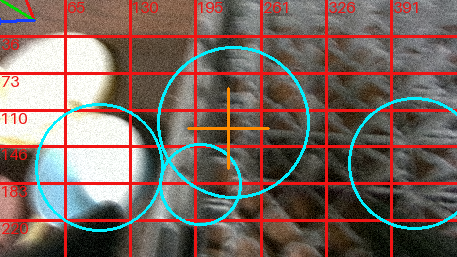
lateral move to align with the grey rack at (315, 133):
8.5 cm right
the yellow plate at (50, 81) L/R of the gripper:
Left
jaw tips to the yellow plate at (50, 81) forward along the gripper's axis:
28.7 cm
